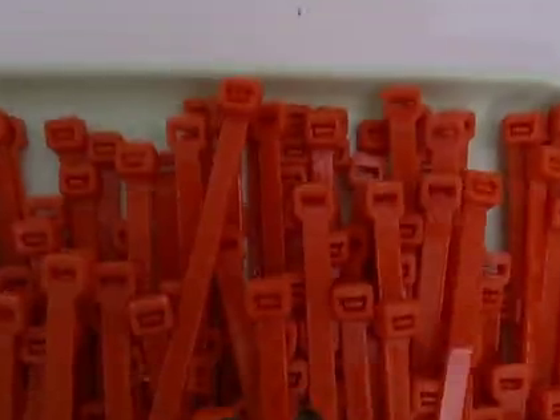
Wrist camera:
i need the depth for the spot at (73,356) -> 10.7 cm or so.
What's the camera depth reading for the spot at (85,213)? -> The depth is 12.6 cm.
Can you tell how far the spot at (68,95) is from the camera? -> Depth: 13.2 cm.
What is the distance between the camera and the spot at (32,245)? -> 11.6 cm or so.
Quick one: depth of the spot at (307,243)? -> 12.0 cm or so.
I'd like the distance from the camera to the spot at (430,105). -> About 14.3 cm.
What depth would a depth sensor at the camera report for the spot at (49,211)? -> Around 12.5 cm.
